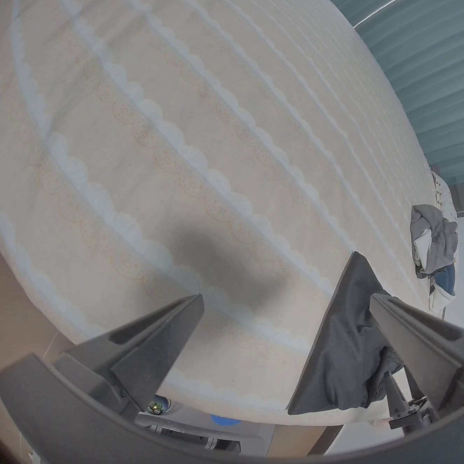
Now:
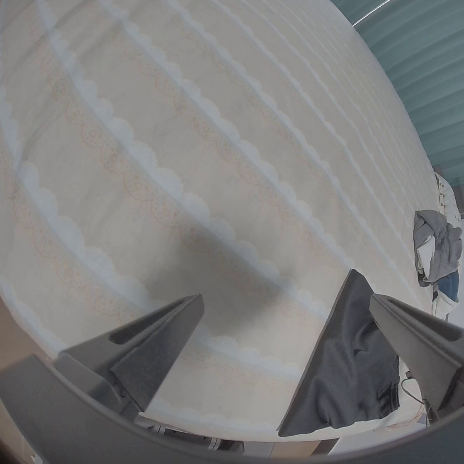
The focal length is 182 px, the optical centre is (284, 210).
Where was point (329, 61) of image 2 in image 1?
[332, 61]
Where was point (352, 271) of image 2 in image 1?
[355, 253]
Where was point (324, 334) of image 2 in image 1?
[330, 310]
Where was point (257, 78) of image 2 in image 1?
[269, 73]
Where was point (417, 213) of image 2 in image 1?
[414, 207]
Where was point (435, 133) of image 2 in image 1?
[432, 132]
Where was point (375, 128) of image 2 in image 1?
[374, 125]
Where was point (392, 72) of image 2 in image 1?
[391, 72]
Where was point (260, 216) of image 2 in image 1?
[274, 195]
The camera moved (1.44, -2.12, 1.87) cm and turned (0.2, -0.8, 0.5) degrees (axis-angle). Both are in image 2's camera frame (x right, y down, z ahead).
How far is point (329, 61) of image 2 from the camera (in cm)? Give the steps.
Match in image 1: (332, 61)
Lens distortion: too large to triangulate
Depth by eye ~ 33.9 cm
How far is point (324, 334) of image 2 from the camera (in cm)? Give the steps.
Match in image 1: (330, 310)
Lens distortion: too large to triangulate
Depth by eye ~ 18.9 cm
